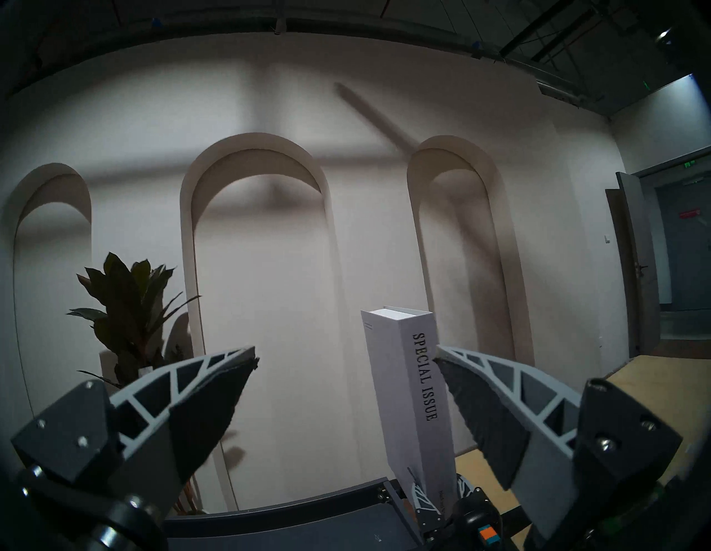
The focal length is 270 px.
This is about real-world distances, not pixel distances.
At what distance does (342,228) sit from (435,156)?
40.53 inches

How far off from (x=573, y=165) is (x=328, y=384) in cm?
319.6

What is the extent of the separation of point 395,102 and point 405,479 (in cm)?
198.6

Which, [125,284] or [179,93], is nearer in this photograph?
[125,284]

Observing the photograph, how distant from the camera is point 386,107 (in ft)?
5.514

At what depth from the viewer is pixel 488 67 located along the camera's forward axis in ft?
6.582

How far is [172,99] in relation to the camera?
1338 mm

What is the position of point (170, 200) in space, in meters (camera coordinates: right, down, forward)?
(-0.931, -0.378, 1.292)

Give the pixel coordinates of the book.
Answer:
(415, 385)

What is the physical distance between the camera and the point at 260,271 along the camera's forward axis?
156.2 centimetres

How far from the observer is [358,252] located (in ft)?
5.010

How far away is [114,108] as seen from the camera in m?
1.239

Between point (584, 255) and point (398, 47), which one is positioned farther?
point (584, 255)

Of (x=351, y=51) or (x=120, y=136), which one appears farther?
(x=351, y=51)

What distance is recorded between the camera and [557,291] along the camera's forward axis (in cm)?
187.6

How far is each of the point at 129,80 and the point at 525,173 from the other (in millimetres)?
2804

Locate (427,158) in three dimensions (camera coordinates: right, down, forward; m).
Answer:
(0.566, -0.854, 1.942)

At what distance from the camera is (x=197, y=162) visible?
4.548ft
